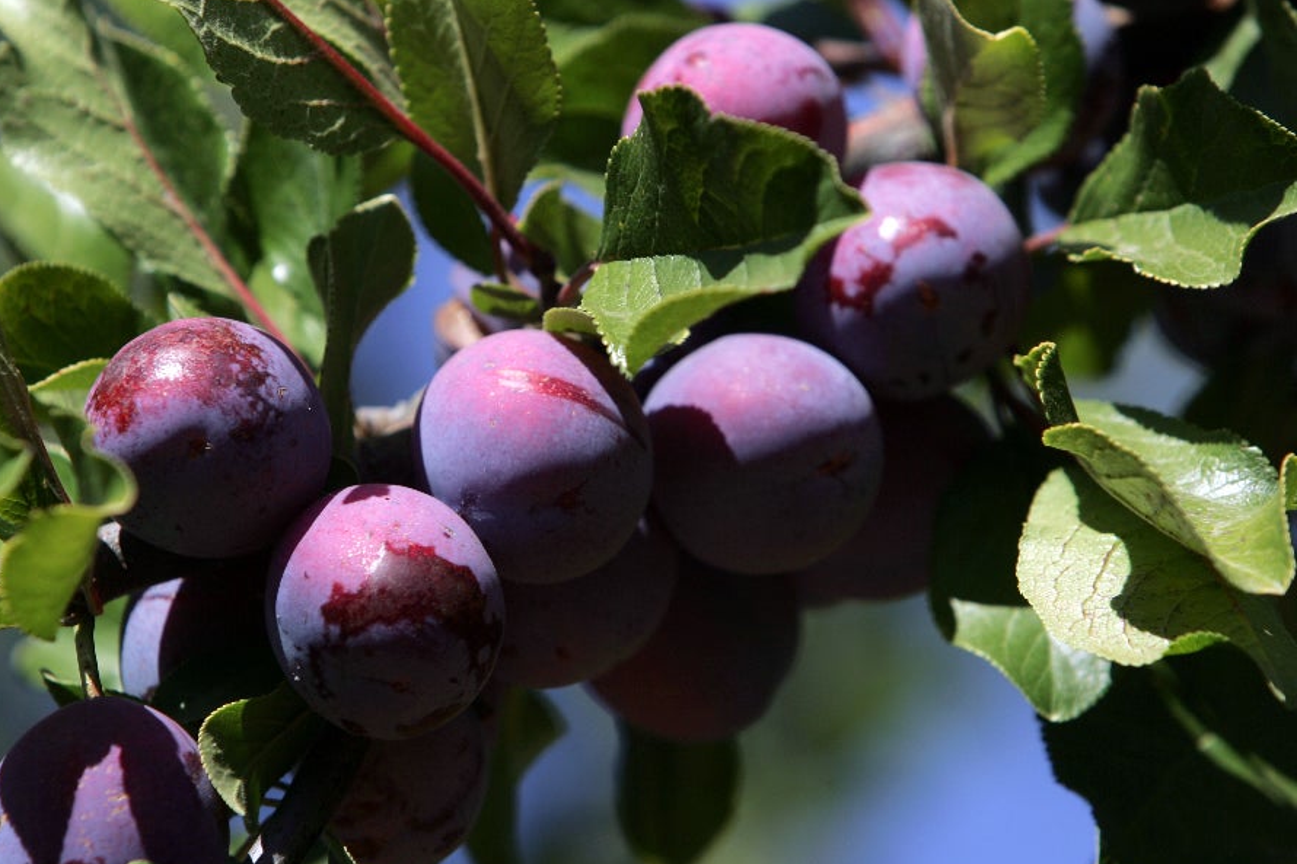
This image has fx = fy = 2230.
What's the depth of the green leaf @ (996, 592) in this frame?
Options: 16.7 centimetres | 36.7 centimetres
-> 36.7 centimetres
